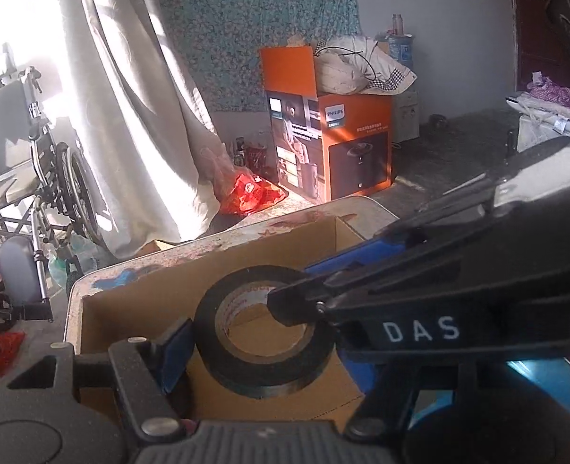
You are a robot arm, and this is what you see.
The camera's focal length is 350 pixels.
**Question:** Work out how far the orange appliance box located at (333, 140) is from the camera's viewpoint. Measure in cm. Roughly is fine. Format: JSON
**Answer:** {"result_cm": 149}

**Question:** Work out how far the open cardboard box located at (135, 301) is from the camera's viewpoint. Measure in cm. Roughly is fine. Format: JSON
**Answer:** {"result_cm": 37}

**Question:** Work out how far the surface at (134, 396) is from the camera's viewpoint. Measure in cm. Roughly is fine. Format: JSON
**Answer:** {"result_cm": 7}

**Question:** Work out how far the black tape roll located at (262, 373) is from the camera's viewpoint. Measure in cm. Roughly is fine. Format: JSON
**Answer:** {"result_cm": 13}

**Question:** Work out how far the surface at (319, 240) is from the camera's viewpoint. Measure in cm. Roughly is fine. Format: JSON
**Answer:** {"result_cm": 43}

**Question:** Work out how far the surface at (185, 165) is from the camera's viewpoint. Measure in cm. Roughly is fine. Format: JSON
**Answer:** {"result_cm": 138}

